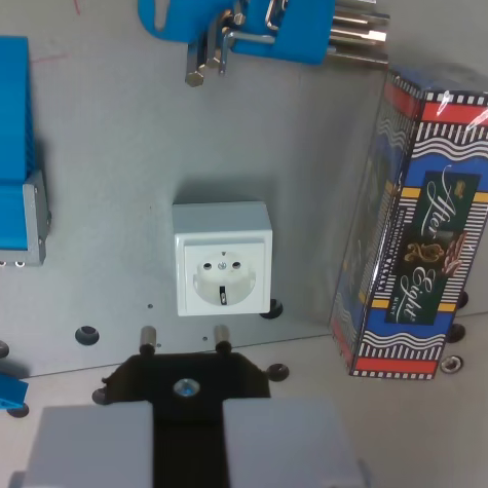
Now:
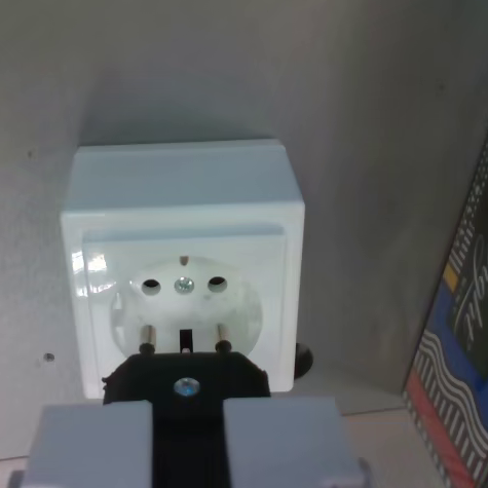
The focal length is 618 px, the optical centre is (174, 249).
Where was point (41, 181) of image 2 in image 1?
[155, 220]
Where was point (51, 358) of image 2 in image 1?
[151, 306]
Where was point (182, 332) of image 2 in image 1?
[220, 287]
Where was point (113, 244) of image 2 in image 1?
[194, 246]
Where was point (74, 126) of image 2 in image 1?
[172, 196]
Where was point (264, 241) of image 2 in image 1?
[256, 246]
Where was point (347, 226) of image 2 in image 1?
[296, 240]
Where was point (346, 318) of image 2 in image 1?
[298, 286]
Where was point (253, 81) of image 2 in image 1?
[251, 177]
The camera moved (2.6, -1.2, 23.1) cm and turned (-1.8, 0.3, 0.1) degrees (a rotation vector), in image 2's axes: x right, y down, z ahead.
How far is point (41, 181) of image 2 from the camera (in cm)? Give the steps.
Same point in image 1: (155, 220)
Lens distortion: small
With the camera's turn undone = (155, 220) rotated by (1.8, -0.3, -0.1) degrees = (152, 201)
Parallax in x = 152 - 41 = 111 px
Pixels from centre = 152 - 174 = -22 px
Depth = (focal length * move right - pixels from centre * move ahead) / parallax = (618 * 2.6 - (-22) * 23.1) / 111 = (1606.8 - (-508.2)) / 111 = 2115 / 111 = 19.1 cm
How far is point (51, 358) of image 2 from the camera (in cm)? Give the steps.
Same point in image 1: (151, 306)
Lens distortion: small
With the camera's turn undone = (151, 306) rotated by (1.8, -0.3, -0.1) degrees = (148, 287)
Parallax in x = 148 - 51 = 97 px
Pixels from centre = 148 - 174 = -26 px
Depth = (focal length * move right - pixels from centre * move ahead) / parallax = (618 * 2.6 - (-26) * 23.1) / 97 = (1606.8 - (-600.6)) / 97 = 2207.4 / 97 = 22.8 cm
